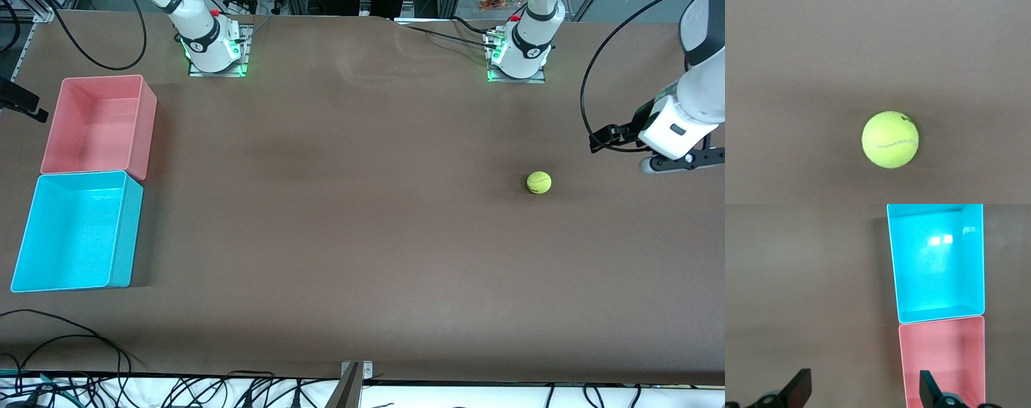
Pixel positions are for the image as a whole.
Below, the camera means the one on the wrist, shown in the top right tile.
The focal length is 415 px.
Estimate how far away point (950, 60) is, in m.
0.486
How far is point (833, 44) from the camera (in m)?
0.491
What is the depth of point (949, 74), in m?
0.490
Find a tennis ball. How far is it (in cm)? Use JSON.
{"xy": [890, 141], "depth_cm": 46.5}
